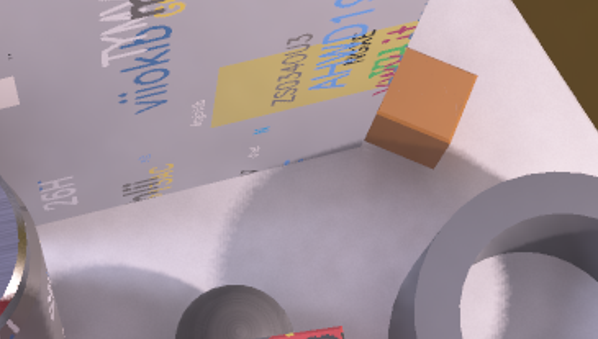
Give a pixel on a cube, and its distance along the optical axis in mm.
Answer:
[421, 108], 485 mm

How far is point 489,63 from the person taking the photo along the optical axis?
1.731 feet

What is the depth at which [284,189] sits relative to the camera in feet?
1.639

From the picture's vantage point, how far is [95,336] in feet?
1.546

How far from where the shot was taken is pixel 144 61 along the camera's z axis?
1.222 ft
